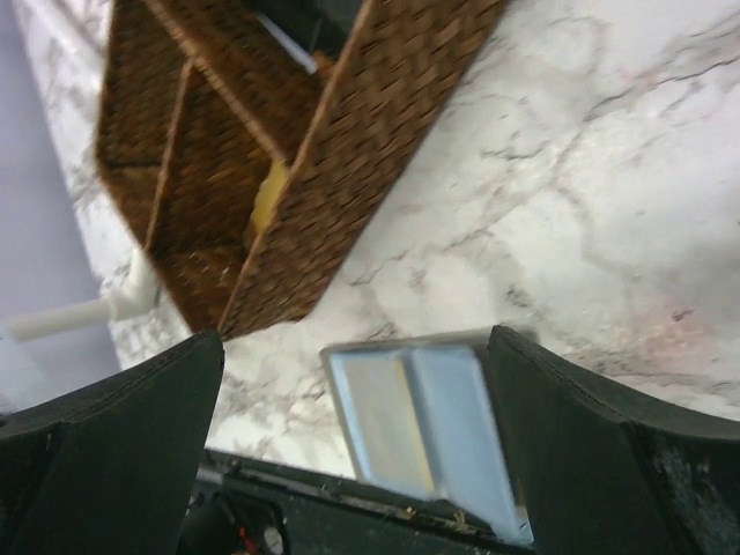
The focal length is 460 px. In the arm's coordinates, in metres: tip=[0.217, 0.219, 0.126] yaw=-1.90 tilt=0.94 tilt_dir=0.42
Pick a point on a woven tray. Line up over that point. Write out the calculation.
Woven tray: pixel (209, 103)
Where the gripper would land: (511, 280)
Offset right in the image: about -0.153 m
Offset up in the image: about 0.092 m
Image right, in the arm's axes = (cos(yaw), sin(yaw)) = (cos(-1.90), sin(-1.90)) = (-0.323, -0.946)
Image up, in the arm's axes = (-sin(yaw), cos(yaw)) = (0.946, -0.323)
Move = offset right * image right + offset up * image up = -0.153 * (-0.323, -0.946) + 0.092 * (0.946, -0.323) = (0.136, 0.115) m
Goal = tip + move = (0.217, 0.219) + (0.136, 0.115) = (0.353, 0.334) m
Distance to move = sqrt(0.136^2 + 0.115^2) = 0.178 m
Lined up to begin with (within 0.02 m)? 0.178 >= 0.02, so no
